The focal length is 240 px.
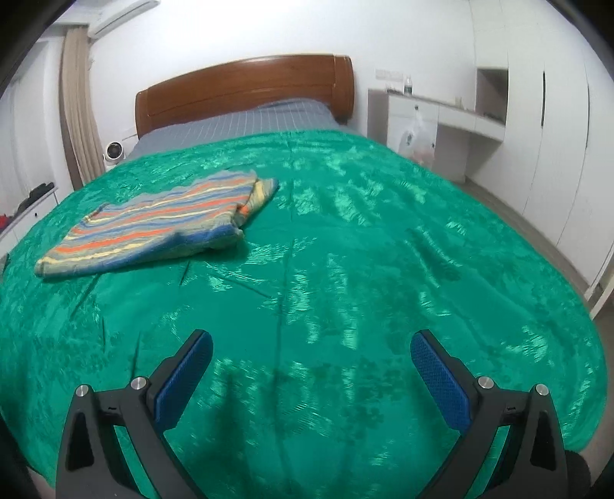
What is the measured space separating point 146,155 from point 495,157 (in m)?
2.638

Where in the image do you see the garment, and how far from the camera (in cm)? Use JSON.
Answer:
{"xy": [153, 226], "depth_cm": 24.6}

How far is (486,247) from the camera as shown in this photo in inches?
8.48

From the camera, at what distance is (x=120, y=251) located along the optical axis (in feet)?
0.673

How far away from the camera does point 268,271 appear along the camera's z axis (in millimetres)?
203

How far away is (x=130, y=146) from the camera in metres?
1.537

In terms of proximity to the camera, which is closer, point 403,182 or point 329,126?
point 403,182

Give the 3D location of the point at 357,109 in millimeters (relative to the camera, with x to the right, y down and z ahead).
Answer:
(388, -1260, 1620)

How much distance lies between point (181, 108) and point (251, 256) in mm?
1911

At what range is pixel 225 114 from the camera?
54.04 inches

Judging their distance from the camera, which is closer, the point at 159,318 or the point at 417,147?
the point at 159,318

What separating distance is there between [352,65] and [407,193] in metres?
1.830

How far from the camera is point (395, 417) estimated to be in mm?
105

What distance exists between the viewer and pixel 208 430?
98mm

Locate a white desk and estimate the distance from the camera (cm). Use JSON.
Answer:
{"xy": [441, 115], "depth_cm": 124.8}

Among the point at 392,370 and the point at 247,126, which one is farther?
the point at 247,126

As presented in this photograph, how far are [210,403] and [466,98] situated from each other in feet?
8.790

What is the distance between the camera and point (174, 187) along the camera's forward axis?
411mm

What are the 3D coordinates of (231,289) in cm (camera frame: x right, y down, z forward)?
(-6.5, 2.1, 18.5)
